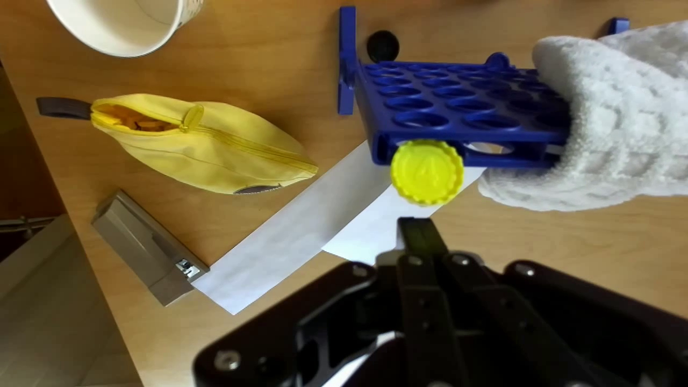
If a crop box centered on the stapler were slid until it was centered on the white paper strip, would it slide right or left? right
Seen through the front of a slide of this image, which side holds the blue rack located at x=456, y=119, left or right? right
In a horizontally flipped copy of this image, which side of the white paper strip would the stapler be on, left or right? right
